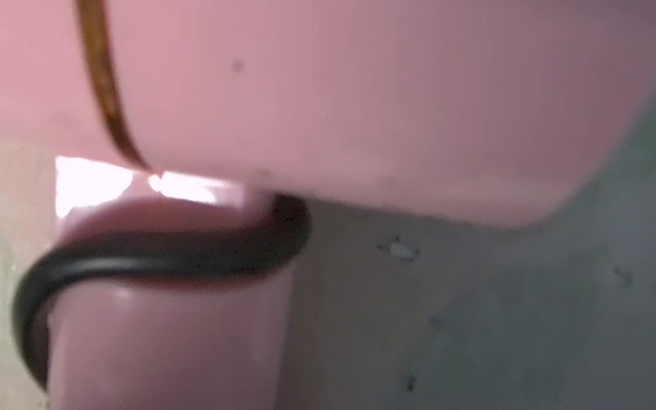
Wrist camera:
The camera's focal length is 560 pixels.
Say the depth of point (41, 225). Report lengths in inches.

Looks like 4.1 inches.

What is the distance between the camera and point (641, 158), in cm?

10.6 centimetres or so.

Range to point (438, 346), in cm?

I'd estimate 11.3 centimetres.

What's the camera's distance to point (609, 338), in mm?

113 millimetres.

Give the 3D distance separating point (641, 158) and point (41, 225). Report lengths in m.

That's roughly 0.106 metres.

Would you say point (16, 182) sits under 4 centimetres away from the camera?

no

